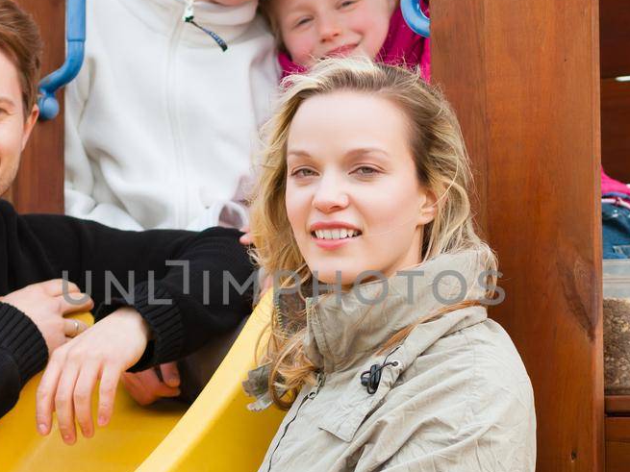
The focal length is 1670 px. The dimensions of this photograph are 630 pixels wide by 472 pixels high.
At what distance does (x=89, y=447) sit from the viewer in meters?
2.81

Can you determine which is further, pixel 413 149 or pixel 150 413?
pixel 150 413

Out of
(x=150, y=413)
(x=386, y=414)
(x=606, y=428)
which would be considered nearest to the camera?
(x=386, y=414)

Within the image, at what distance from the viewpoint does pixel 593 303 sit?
2408 millimetres

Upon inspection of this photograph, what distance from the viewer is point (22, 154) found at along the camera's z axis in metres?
3.16

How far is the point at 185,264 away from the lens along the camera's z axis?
2742 mm

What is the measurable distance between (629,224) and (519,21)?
39 cm

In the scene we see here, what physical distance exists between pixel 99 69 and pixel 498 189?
1186 millimetres

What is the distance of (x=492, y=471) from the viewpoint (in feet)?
6.64

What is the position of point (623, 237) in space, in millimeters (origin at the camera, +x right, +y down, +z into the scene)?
(490, 3, 2654)

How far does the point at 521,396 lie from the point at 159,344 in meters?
0.70

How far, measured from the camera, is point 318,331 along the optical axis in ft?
7.38

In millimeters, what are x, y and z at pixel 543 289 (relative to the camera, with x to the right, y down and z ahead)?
(334, 79, 2440)

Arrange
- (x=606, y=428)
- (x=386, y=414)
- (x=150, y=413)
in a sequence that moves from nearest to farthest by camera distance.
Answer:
(x=386, y=414) → (x=606, y=428) → (x=150, y=413)

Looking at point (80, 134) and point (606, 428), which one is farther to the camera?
point (80, 134)

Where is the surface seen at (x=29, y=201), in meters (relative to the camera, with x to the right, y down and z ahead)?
(-0.54, -0.07, 3.17)

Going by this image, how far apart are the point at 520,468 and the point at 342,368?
0.31 m

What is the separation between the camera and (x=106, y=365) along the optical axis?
8.08 ft

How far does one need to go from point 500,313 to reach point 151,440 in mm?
709

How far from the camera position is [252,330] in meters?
2.66

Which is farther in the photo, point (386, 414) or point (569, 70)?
point (569, 70)

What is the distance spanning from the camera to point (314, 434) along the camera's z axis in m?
2.20

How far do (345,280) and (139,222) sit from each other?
44.2 inches
